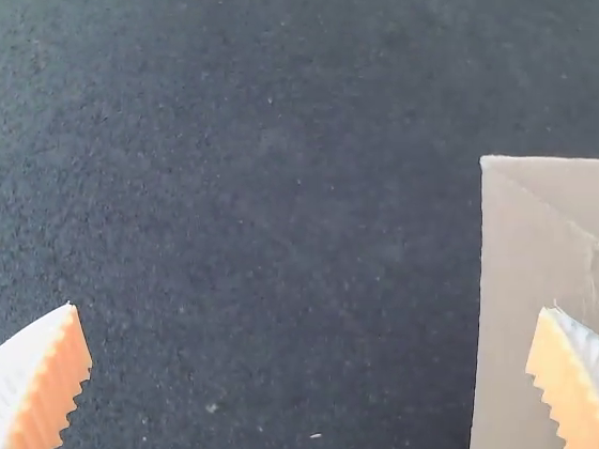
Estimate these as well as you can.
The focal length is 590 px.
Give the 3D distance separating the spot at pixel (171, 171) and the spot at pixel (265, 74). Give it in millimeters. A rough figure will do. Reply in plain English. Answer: The distance is about 76 millimeters.
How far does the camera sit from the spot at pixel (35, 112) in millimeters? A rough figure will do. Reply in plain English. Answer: 293 millimeters or so.
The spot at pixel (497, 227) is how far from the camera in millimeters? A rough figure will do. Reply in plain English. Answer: 159 millimeters from the camera.
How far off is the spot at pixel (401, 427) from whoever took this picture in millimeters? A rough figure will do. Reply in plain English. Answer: I'd say 261 millimeters.
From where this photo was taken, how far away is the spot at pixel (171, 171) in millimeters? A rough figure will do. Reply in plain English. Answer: About 291 millimeters.
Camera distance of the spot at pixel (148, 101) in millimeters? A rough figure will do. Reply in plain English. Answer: The depth is 302 millimeters.
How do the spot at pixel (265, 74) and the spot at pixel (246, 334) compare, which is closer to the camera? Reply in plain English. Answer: Going with the spot at pixel (246, 334).
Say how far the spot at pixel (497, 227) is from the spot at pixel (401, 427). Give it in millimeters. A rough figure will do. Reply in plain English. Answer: Just about 139 millimeters.
